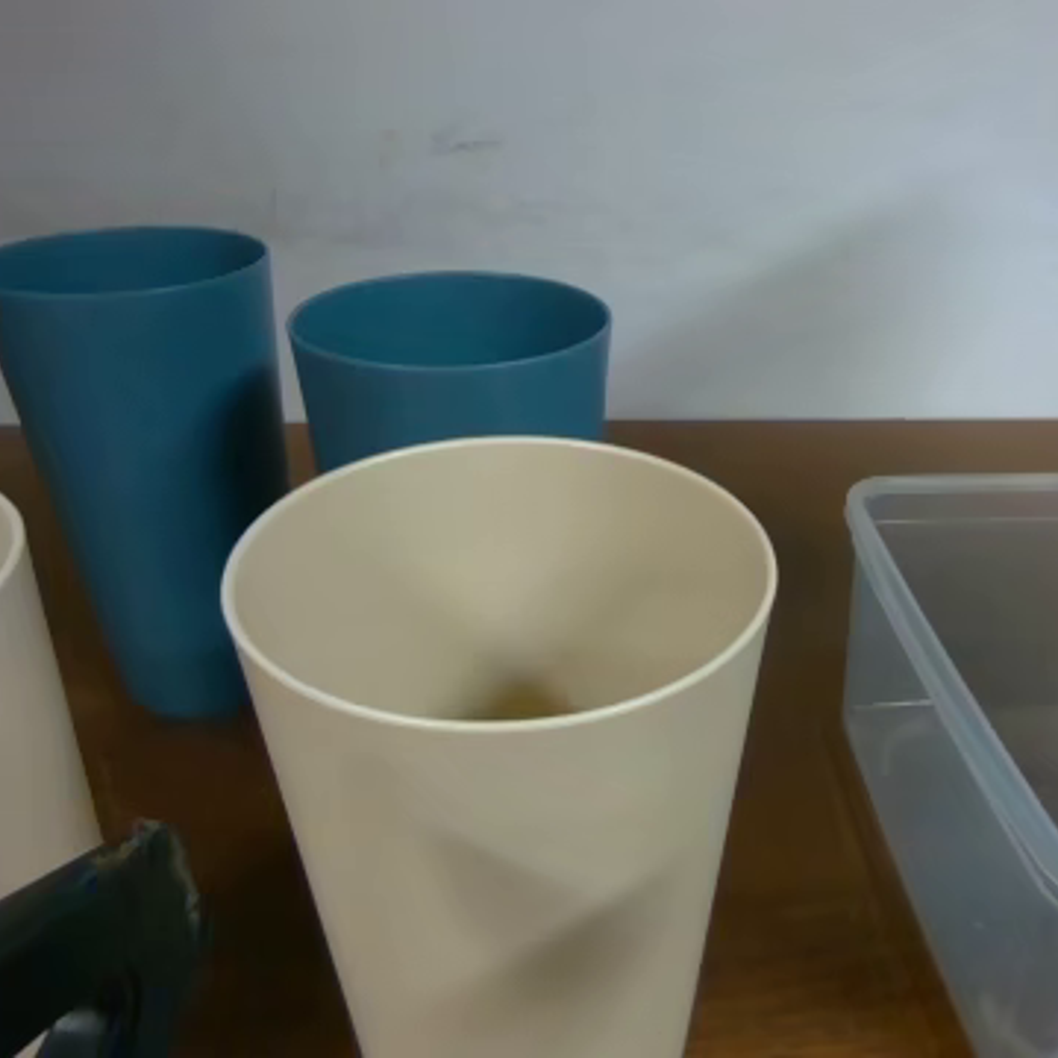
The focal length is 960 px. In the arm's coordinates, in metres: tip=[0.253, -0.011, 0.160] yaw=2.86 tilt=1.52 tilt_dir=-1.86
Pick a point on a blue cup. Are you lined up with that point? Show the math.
Blue cup: pixel (127, 321)
Where the gripper would land, going straight down: below the image
Error right in the image ≈ -0.158 m
Error up in the image ≈ 0.207 m
Image right, in the arm's axes = (cos(yaw), sin(yaw)) = (cos(2.86), sin(2.86)) = (-0.961, 0.278)
Image up, in the arm's axes = (-sin(yaw), cos(yaw)) = (-0.278, -0.961)
Move = error right × image right + error up × image up = -0.158 × (-0.961, 0.278) + 0.207 × (-0.278, -0.961) = (0.094, -0.243) m
Target = tip + move = (0.253, -0.011) + (0.094, -0.243) = (0.347, -0.254) m
Length of the move = √(0.094² + (-0.243)²) = 0.261 m
Lined up (within 0.02 m)? 0.261 ≥ 0.02, so no
